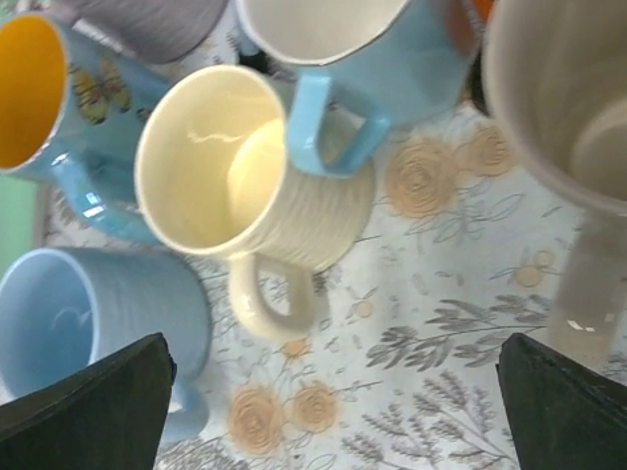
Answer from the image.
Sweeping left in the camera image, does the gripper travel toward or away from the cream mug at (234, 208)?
Toward
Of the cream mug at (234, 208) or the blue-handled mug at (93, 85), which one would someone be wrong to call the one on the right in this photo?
The blue-handled mug
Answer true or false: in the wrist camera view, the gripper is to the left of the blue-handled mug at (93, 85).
False
